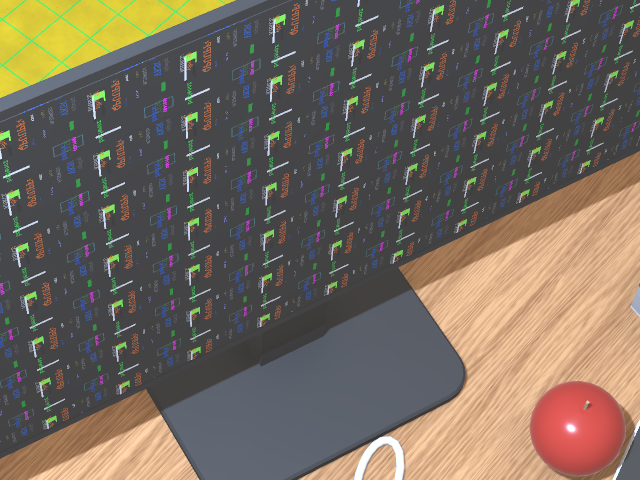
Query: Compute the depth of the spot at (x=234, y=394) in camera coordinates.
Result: The depth of the spot at (x=234, y=394) is 1.35 meters.
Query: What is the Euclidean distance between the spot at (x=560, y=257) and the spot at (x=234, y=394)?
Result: From the spot at (x=560, y=257) to the spot at (x=234, y=394) it is 0.29 meters.
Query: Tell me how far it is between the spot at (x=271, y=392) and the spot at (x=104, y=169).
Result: distance from the spot at (x=271, y=392) to the spot at (x=104, y=169) is roughly 0.37 meters
